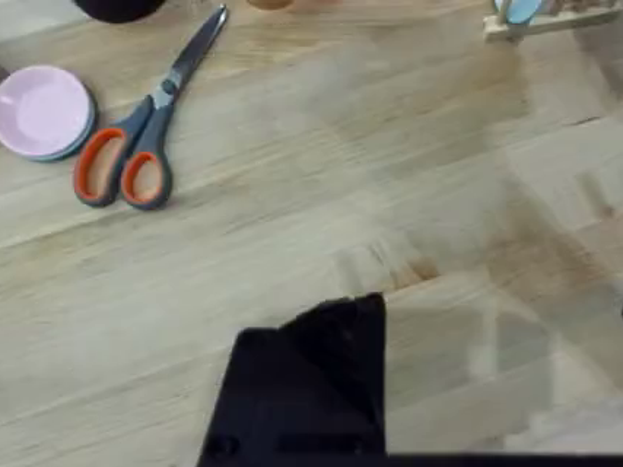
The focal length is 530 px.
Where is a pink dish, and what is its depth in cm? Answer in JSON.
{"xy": [41, 111], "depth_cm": 44.6}
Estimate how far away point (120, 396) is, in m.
0.422
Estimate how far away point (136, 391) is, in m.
0.424
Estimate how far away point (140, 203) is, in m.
0.438
